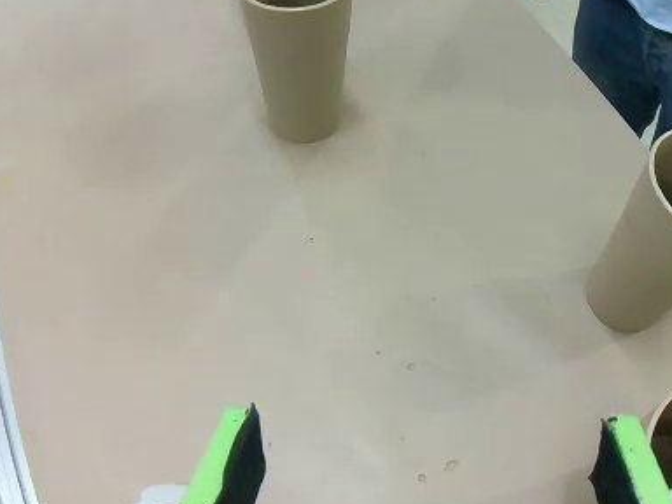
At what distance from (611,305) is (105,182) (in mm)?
438

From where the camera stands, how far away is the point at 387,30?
2.047 ft

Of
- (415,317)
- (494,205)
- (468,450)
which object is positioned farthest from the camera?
(494,205)

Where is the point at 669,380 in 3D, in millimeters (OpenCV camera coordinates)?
(259, 104, 437)

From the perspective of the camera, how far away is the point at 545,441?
0.42m

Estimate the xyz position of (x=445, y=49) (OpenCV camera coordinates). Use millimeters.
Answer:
(110, -206, 611)

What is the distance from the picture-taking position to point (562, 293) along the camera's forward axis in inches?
18.78

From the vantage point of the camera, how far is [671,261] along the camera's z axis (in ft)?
1.16

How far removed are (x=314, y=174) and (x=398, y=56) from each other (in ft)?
0.55

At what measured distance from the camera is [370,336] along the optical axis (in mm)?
464

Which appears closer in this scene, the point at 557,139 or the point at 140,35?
the point at 557,139

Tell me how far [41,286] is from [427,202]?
1.096 ft

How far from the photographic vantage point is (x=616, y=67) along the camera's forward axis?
77.9 cm

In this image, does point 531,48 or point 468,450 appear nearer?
point 468,450

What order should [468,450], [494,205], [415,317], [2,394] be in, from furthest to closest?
[2,394] → [494,205] → [415,317] → [468,450]

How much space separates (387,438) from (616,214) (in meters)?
0.28

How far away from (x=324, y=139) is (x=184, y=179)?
12.9 cm

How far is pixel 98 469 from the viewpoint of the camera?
0.42 metres

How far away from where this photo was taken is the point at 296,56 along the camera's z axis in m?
0.45

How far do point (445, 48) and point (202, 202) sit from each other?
29.2 centimetres

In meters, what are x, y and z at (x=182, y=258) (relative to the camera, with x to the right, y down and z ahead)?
(-0.124, 0.006, 0.498)

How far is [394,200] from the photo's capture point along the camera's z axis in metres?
0.52

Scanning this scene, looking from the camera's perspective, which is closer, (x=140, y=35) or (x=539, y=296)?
(x=539, y=296)
